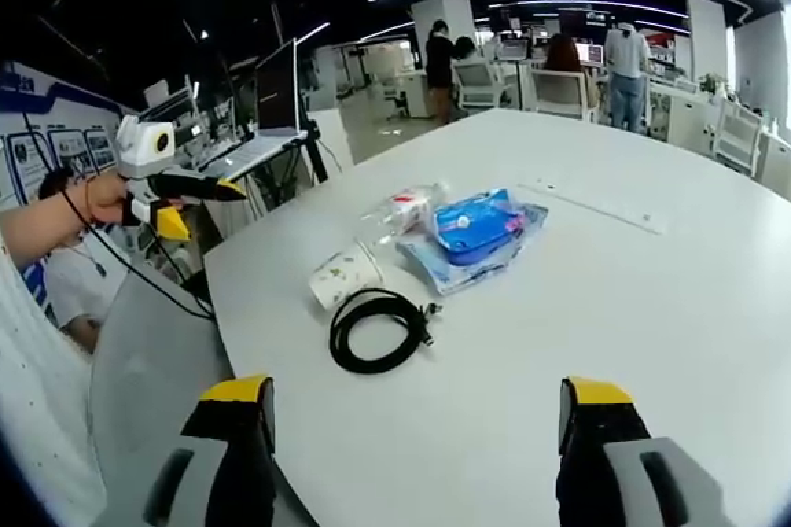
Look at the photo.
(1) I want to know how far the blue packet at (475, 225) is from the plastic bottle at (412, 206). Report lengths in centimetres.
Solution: It's about 10.3 cm.
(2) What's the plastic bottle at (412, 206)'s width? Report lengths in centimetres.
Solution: I'd estimate 5.8 cm.
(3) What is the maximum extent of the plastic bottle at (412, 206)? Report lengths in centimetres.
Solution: It measures roughly 16.9 cm.
